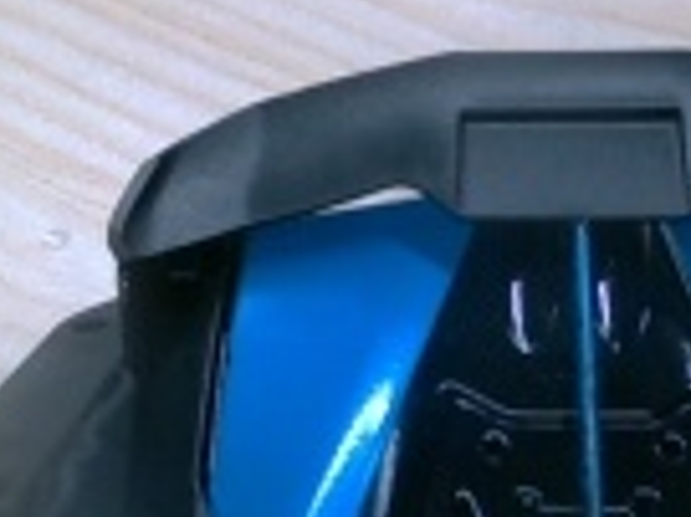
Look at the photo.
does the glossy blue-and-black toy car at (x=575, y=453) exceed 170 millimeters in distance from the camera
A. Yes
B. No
B.

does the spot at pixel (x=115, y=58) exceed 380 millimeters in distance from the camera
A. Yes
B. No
B.

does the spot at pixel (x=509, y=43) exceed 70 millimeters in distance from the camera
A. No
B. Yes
B.

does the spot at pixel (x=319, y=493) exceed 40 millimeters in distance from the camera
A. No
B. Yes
B.

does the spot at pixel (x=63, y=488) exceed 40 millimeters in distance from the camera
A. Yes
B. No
A.

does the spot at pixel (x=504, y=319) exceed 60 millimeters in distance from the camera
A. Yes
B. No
A.

